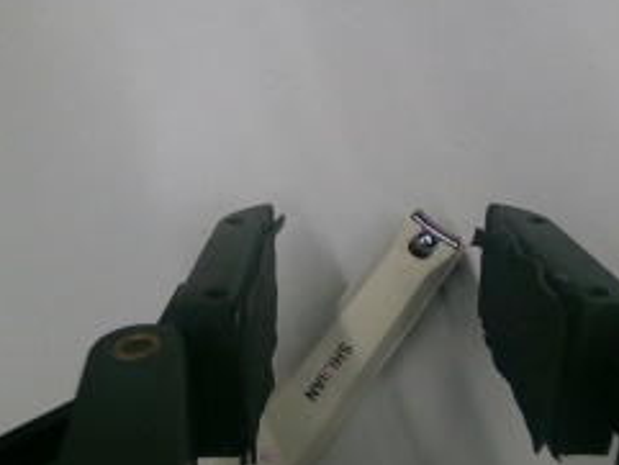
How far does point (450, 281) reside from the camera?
11.2 centimetres

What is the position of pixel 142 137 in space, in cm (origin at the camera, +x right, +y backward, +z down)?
(-3.7, -12.6, -2.1)

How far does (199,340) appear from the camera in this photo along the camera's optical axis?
0.07 metres

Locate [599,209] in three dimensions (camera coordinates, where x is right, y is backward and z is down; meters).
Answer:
(0.060, -0.113, -0.005)

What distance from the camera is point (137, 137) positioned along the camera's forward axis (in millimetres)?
126

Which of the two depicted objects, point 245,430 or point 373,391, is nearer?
point 245,430

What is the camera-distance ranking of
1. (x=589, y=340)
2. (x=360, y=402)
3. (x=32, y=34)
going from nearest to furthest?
(x=589, y=340) < (x=360, y=402) < (x=32, y=34)

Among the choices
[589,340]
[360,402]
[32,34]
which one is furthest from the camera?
[32,34]

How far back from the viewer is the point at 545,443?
0.231 ft

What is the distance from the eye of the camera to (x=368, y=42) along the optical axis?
12.6 centimetres

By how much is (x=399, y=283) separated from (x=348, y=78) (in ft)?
0.16

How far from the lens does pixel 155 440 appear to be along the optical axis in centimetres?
5.6

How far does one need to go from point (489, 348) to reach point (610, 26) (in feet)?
0.26

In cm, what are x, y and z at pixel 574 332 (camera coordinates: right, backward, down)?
(3.1, -6.4, 1.2)

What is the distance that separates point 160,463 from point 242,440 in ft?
0.07

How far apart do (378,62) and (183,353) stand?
0.273 feet

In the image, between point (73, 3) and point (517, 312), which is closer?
point (517, 312)

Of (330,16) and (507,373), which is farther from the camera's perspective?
(330,16)

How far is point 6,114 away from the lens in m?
0.13

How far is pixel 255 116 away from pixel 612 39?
82 millimetres

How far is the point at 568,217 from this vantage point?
0.11 meters

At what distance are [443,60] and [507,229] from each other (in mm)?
56

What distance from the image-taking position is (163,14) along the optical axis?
0.13m
